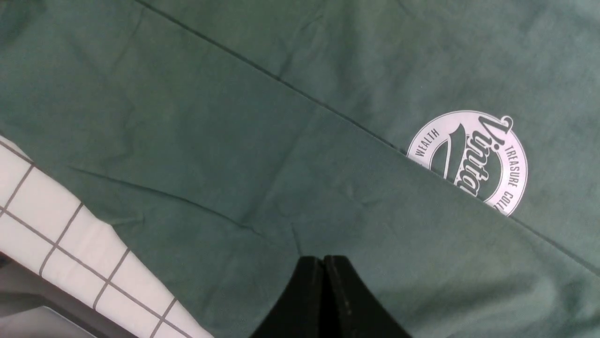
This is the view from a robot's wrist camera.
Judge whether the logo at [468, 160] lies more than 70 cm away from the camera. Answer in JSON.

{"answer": false}

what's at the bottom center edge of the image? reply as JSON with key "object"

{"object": "dark gripper fingers"}

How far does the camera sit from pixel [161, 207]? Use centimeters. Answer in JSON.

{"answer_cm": 30.9}

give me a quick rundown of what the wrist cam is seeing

A dark green, slightly wrinkled fabric fills most of the view, with a round printed emblem on the right side. A white surface with dark grid lines shows at the lower left, next to something dark grey in the corner. The dark tips of the gripper poke in at the bottom center.

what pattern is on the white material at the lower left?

It has a grid of dark lines forming checks.

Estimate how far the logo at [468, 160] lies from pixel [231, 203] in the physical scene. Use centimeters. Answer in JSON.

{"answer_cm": 16.9}

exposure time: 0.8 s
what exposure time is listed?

The listed exposure time is 0.8 s.

